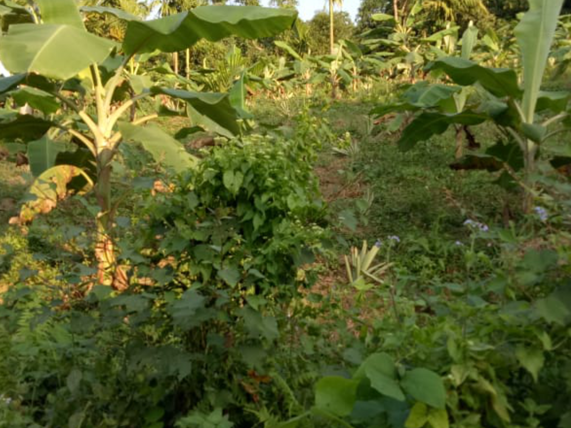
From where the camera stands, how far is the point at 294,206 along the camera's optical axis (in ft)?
8.28

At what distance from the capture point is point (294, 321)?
2.75 metres

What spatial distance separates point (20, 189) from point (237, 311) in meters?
5.72

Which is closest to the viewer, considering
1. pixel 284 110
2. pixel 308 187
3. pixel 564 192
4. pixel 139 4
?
pixel 564 192

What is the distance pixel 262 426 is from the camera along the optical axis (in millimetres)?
2652

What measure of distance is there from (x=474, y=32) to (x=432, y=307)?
18.0ft

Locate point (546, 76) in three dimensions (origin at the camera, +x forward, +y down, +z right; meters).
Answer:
(9.68, -1.83, 3.46)

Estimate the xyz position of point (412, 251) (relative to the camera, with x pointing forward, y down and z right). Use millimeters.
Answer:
(4987, 253, 860)

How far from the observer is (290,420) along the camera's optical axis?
2.18 meters

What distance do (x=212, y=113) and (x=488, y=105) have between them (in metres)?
1.85

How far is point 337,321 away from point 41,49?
2.15 m

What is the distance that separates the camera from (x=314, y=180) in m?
2.85

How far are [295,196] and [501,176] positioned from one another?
2.86 meters

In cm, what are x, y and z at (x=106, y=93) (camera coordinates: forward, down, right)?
(510, -85, -125)

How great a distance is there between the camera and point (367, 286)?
2.92 metres

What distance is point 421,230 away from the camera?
5.49 meters

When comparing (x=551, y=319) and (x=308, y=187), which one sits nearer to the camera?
(x=551, y=319)

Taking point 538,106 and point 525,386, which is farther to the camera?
point 538,106

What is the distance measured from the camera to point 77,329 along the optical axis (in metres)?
2.71

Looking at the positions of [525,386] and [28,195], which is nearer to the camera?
[525,386]

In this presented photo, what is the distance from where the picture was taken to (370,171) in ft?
22.5

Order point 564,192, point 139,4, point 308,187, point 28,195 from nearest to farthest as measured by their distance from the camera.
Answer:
point 564,192
point 308,187
point 28,195
point 139,4

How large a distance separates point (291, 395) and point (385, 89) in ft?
28.7
